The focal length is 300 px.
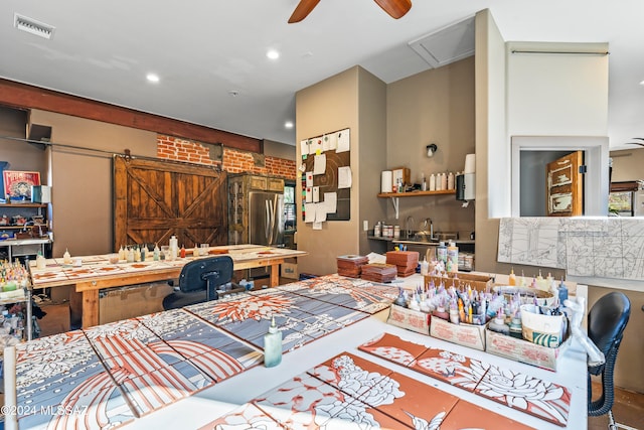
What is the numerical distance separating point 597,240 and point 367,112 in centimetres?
264

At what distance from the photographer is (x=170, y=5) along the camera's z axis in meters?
2.62

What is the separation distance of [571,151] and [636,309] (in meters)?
1.95

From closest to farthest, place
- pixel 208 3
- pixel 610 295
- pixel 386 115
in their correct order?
pixel 610 295, pixel 208 3, pixel 386 115

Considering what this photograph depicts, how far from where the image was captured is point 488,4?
8.71 feet

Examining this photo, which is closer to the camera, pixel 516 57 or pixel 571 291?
pixel 571 291

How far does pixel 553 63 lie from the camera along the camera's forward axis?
3.24 meters

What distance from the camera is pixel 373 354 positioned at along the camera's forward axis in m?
1.00

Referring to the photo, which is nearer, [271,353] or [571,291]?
[271,353]

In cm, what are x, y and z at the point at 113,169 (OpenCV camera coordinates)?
(-343, -74, 491)

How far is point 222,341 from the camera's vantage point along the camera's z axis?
3.62 ft

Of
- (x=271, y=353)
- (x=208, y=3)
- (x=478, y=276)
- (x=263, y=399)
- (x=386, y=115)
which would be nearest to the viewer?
(x=263, y=399)

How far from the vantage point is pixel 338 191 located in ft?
12.8

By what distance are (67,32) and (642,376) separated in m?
5.80

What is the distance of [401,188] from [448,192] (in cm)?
56

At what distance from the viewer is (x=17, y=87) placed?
13.3 ft

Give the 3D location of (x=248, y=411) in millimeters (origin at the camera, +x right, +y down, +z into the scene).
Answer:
(-179, 476, 726)

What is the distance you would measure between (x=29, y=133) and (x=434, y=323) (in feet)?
20.0

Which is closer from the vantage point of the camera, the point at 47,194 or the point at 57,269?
the point at 57,269

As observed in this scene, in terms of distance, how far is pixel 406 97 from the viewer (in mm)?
4039

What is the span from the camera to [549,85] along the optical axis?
324 centimetres

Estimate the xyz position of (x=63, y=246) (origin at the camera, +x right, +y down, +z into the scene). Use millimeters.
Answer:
(-3841, 464, 4453)

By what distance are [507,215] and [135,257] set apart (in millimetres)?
3966
